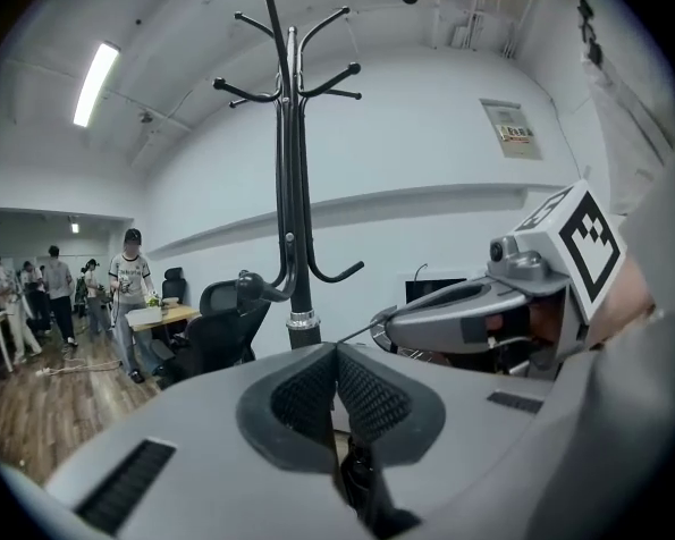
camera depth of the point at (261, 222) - 143 centimetres.
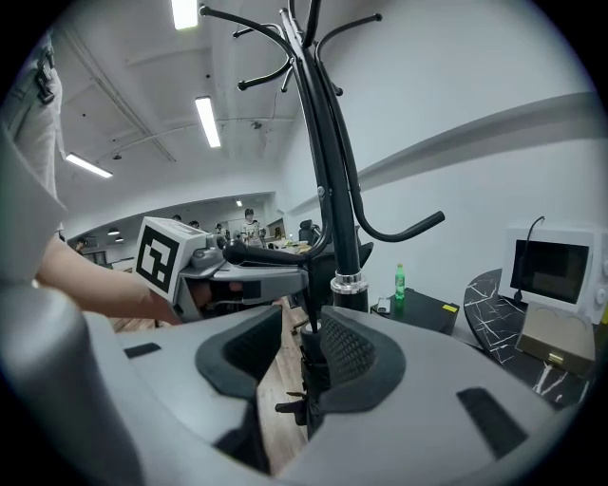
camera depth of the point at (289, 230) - 394 centimetres.
